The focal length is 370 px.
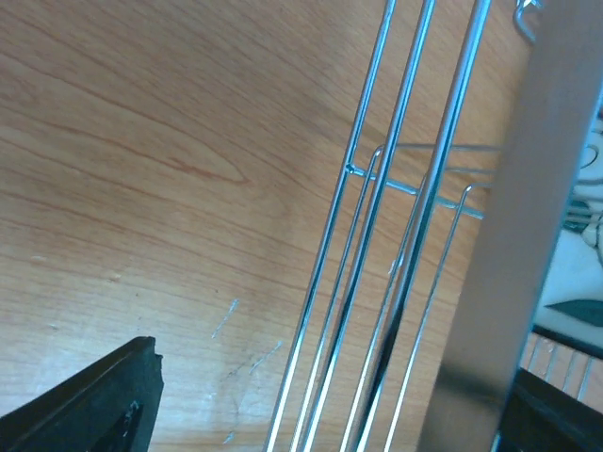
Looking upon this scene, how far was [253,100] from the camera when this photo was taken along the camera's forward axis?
0.488 feet

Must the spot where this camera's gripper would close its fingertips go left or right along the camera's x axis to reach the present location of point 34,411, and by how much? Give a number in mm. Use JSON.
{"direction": "left", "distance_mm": 43}

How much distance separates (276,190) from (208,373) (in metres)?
0.085

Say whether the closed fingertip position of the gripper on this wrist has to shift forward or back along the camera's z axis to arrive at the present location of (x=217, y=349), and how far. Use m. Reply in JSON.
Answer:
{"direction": "forward", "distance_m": 0.065}

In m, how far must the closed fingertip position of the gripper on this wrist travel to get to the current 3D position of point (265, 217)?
0.077

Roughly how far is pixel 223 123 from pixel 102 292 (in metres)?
0.078

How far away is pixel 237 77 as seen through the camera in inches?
5.67

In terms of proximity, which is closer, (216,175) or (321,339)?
(216,175)

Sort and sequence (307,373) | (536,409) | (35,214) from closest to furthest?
(536,409) → (35,214) → (307,373)

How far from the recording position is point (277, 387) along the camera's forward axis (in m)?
0.178

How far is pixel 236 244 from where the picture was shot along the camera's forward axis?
15.6 cm

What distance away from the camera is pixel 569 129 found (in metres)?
0.063

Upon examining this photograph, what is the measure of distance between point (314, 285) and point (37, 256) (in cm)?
10.8

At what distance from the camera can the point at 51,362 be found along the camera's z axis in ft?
0.426

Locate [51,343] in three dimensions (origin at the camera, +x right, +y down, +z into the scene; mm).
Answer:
(-87, 41, 129)

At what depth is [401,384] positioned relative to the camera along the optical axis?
0.223 m

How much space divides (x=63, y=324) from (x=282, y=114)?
0.115 meters

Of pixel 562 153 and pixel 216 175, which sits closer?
pixel 562 153

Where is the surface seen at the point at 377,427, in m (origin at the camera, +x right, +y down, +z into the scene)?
(0.047, 0.120, 0.219)

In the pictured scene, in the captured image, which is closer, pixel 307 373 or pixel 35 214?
pixel 35 214

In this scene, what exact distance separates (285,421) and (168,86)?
0.163 metres

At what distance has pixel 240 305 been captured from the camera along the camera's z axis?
0.162 meters

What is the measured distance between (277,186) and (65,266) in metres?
0.085

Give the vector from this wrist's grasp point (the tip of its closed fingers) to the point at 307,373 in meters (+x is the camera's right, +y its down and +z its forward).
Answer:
(0.003, 0.039, 0.091)

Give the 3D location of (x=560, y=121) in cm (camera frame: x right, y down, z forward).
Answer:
(4.6, -1.8, 6.4)

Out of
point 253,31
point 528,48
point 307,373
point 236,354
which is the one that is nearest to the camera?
point 253,31

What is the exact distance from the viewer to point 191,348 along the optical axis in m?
0.154
